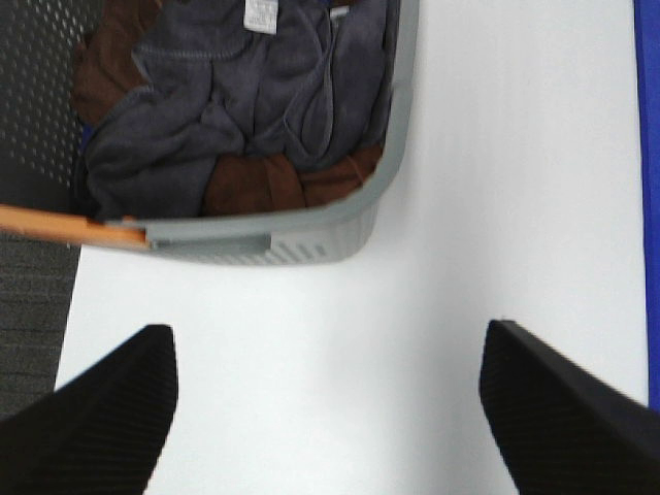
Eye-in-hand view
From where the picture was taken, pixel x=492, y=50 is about 463mm away.
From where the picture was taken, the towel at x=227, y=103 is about 413mm away.
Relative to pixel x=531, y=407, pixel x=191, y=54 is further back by 323mm.
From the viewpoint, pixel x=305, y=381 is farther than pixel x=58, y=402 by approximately 319mm.
